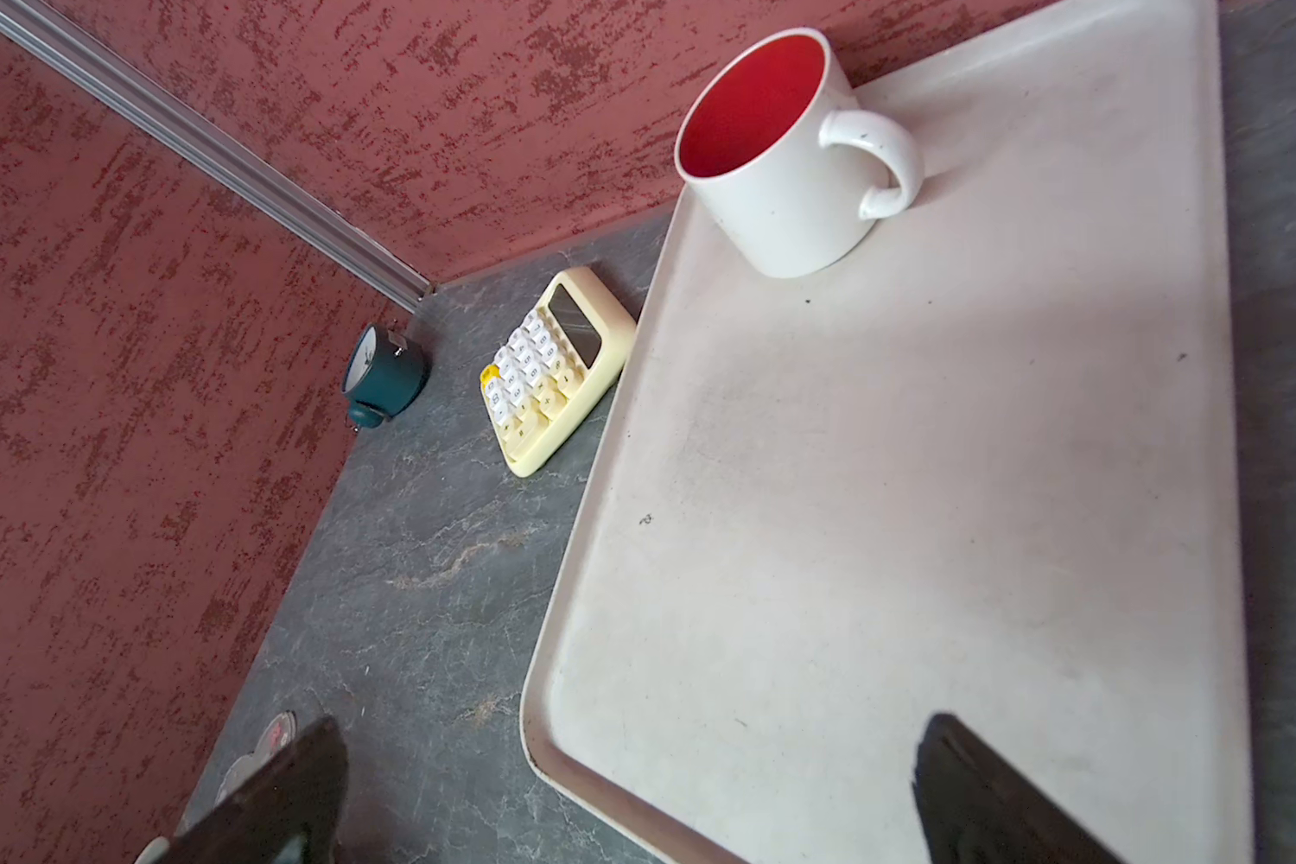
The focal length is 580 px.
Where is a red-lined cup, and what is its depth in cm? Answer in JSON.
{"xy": [784, 159], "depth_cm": 25.7}
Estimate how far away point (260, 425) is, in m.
0.67
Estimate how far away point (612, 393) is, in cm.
39.7
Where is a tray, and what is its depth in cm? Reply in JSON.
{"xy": [911, 500], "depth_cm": 23.4}
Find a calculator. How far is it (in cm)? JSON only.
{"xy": [560, 360], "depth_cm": 40.9}
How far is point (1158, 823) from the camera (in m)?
0.16
